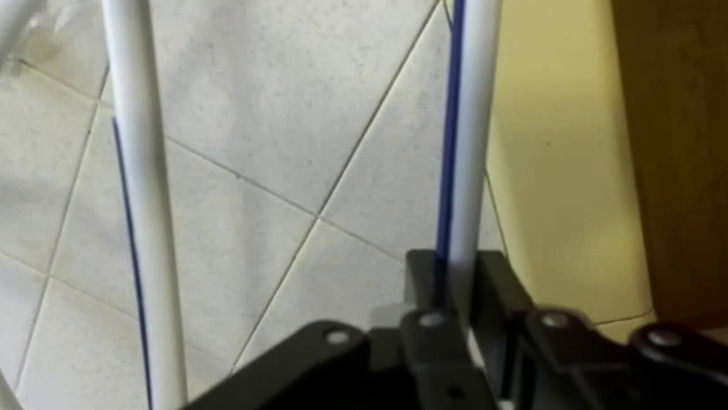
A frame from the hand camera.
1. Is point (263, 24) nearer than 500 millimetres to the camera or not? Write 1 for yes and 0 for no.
1
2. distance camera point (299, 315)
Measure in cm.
It's roughly 32.1 centimetres from the lens.
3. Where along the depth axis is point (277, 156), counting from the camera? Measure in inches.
Its depth is about 11.1 inches.
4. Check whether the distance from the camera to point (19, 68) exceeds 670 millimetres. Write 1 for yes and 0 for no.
0
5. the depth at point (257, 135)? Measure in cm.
28.0 centimetres from the camera.
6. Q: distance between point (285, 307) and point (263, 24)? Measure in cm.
Just about 13.8 centimetres.
